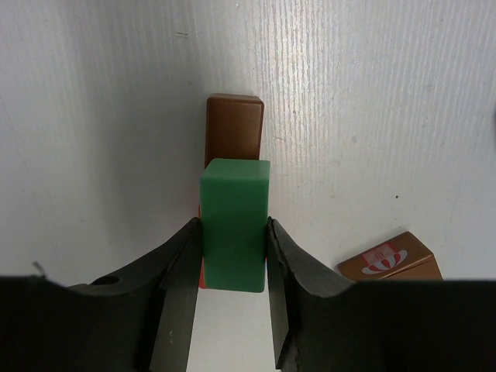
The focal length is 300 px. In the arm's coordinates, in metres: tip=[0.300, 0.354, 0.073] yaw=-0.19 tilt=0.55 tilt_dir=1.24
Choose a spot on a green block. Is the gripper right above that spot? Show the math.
Green block: pixel (233, 184)
Spot straight below the gripper: (235, 224)
Gap right in the image: about -0.001 m
Gap up in the image: about 0.024 m
Image right, in the arm's axes = (cos(yaw), sin(yaw)) = (cos(-0.19), sin(-0.19)) = (0.982, -0.189)
Image up, in the arm's axes = (-sin(yaw), cos(yaw)) = (0.189, 0.982)
Move = gap right * image right + gap up * image up = -0.001 * (0.982, -0.189) + 0.024 * (0.189, 0.982) = (0.004, 0.024) m
Goal = tip + move = (0.300, 0.354) + (0.004, 0.024) = (0.304, 0.378) m
Distance to move = sqrt(0.004^2 + 0.024^2) = 0.024 m
Lined up (within 0.02 m)? 0.024 >= 0.02, so no
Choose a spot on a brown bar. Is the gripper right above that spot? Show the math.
Brown bar: pixel (235, 116)
Spot straight below the gripper: (235, 224)
Gap right in the image: about 0.002 m
Gap up in the image: about 0.049 m
Image right, in the arm's axes = (cos(yaw), sin(yaw)) = (cos(-0.19), sin(-0.19)) = (0.982, -0.189)
Image up, in the arm's axes = (-sin(yaw), cos(yaw)) = (0.189, 0.982)
Move = gap right * image right + gap up * image up = 0.002 * (0.982, -0.189) + 0.049 * (0.189, 0.982) = (0.011, 0.048) m
Goal = tip + move = (0.300, 0.354) + (0.011, 0.048) = (0.311, 0.402) m
Distance to move = sqrt(0.011^2 + 0.048^2) = 0.049 m
Lined up (within 0.02 m)? 0.049 >= 0.02, so no
